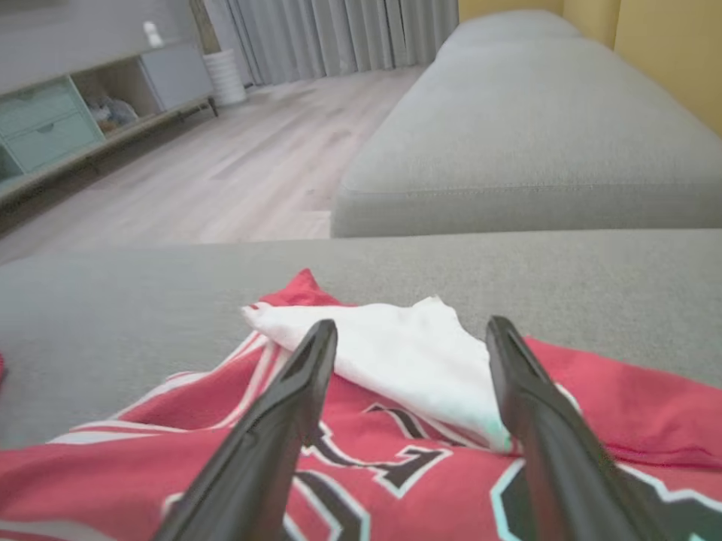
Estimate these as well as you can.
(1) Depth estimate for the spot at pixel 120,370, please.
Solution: The range from the camera to the spot at pixel 120,370 is 24.8 centimeters.
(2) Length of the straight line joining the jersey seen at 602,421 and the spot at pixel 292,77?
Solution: From the jersey seen at 602,421 to the spot at pixel 292,77 it is 394.8 centimeters.
